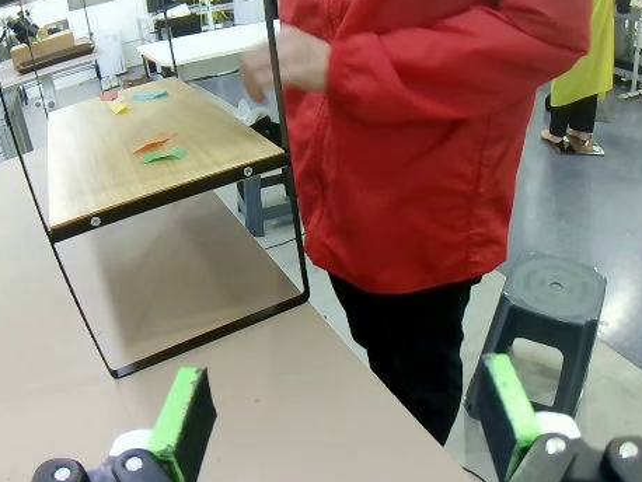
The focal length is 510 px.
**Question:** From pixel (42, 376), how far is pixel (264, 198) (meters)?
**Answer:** 2.030 meters

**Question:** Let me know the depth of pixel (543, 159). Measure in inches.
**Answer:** 105.8 inches

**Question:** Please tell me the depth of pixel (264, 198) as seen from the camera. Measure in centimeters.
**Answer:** 243.5 centimeters

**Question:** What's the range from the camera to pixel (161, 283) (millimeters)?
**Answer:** 552 millimeters

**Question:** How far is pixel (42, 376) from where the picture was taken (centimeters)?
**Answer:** 43.3 centimeters

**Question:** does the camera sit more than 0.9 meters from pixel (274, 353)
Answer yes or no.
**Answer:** no

